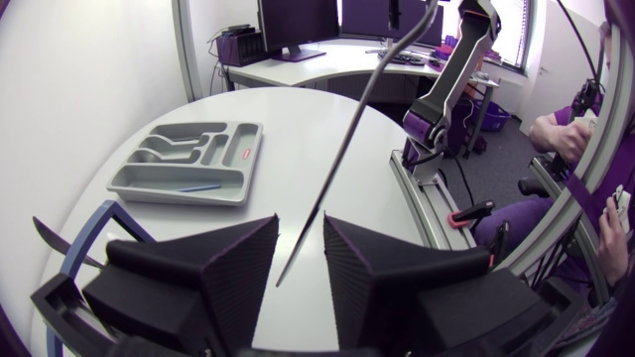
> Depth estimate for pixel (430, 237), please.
315 mm from the camera.
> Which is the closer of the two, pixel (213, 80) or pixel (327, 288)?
Pixel (327, 288), it seems.
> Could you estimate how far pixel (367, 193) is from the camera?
The camera is 436 mm from pixel (367, 193).
